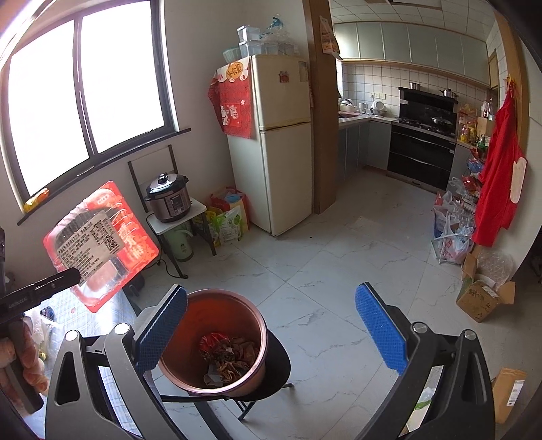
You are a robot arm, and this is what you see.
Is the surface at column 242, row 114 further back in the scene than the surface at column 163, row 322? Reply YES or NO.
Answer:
YES.
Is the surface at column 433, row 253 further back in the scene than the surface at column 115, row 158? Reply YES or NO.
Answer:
YES.
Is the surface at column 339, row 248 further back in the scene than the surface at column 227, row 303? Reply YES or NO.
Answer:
YES.
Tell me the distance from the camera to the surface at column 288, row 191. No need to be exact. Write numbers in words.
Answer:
One hundred fifty-eight centimetres.
